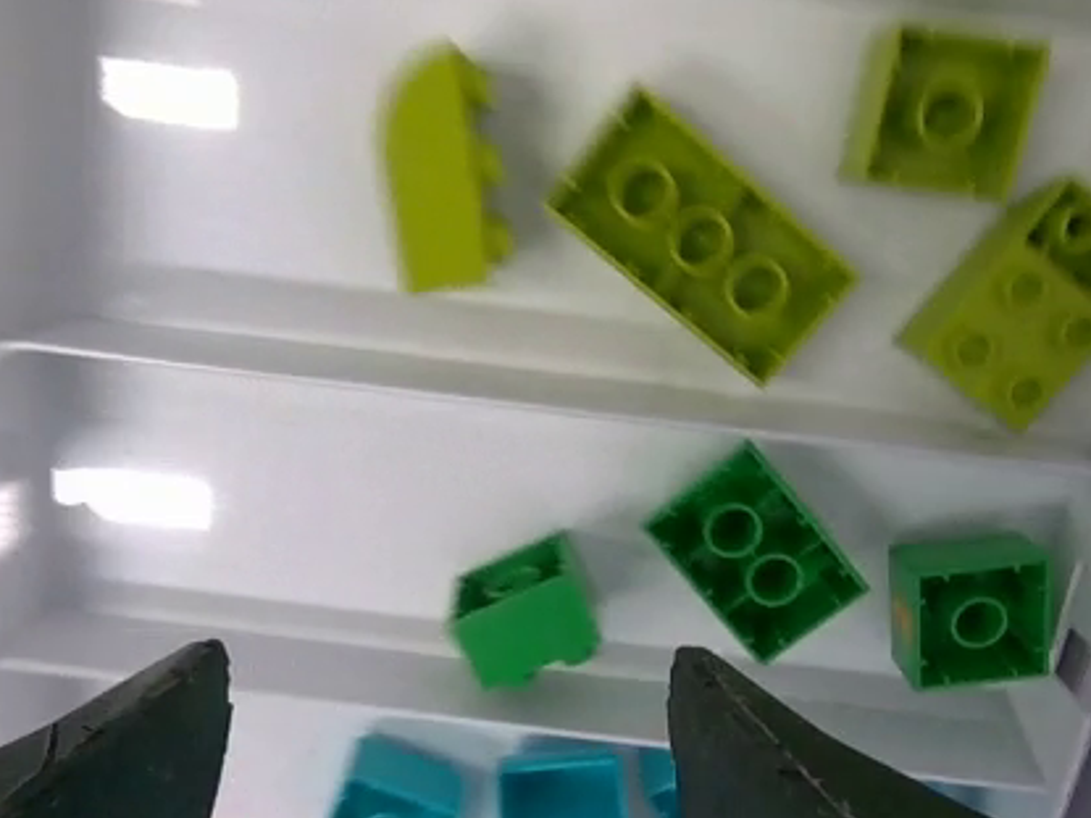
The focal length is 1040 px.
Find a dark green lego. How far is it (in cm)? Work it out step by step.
Position in the image: (976, 595)
Edge pixels: (966, 538), (978, 682)
Size in pixels = √((978 − 966)² + (682 − 538)²) = 144 px
Real size ≈ 3.4 cm
Distance = focal length × real size ÷ size in pixels = 1040 × 3.4 ÷ 144 = 24.6 cm
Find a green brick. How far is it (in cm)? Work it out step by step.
Position in the image: (737, 532)
Edge pixels: (695, 481), (815, 627)
Size in pixels = √((815 − 695)² + (627 − 481)²) = 189 px
Real size ≈ 4.5 cm
Distance = focal length × real size ÷ size in pixels = 1040 × 4.5 ÷ 189 = 24.8 cm
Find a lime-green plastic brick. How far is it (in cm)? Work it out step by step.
Position in the image: (655, 201)
Edge pixels: (592, 146), (811, 330)
Size in pixels = √((811 − 592)² + (330 − 146)²) = 286 px
Real size ≈ 6.2 cm
Distance = focal length × real size ÷ size in pixels = 1040 × 6.2 ÷ 286 = 22.5 cm
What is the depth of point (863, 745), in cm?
26.2
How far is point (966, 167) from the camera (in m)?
0.21
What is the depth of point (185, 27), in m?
0.23
